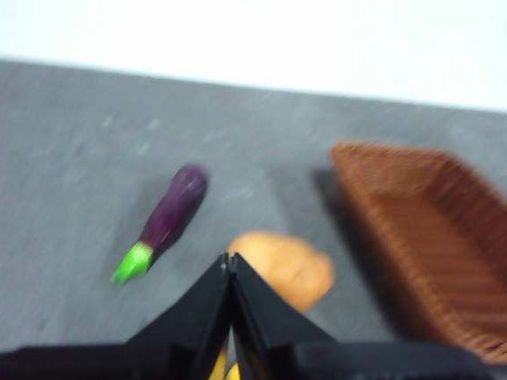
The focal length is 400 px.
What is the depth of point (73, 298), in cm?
32.4
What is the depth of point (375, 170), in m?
0.523
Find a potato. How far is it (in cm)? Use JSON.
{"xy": [286, 268], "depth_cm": 32.1}
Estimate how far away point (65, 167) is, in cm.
46.6
